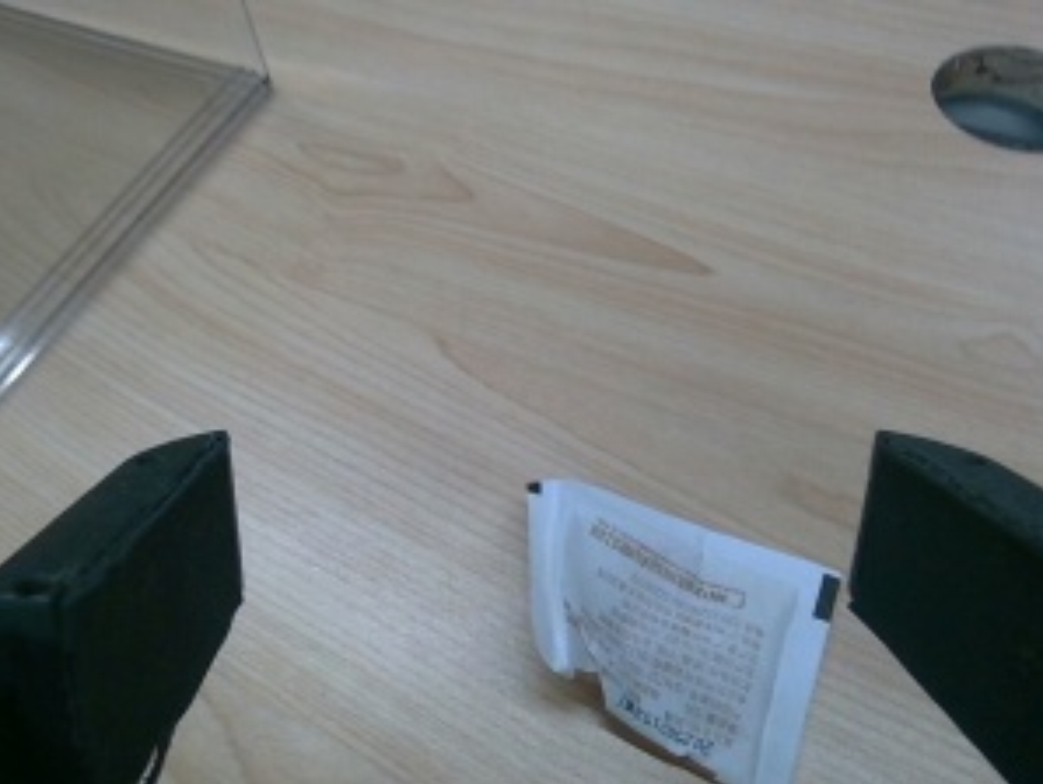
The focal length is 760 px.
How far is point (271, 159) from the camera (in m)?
0.238
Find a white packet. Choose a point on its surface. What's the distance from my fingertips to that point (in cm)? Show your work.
Where the fingertips would meet: pixel (542, 463), depth ≈ 11.2 cm
White packet: pixel (687, 614), depth ≈ 15.4 cm
Ahead = object depth − fingertip depth = 15.4 − 11.2 = 4.2 cm
Right of the fingertips ≈ 3.3 cm
Down from the fingertips ≈ 3.3 cm
Total distance = √(ahead² + right² + down²) = √(4.2² + 3.3² + 3.3²) = 6.3 cm
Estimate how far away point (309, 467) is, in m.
0.183
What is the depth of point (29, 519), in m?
0.181
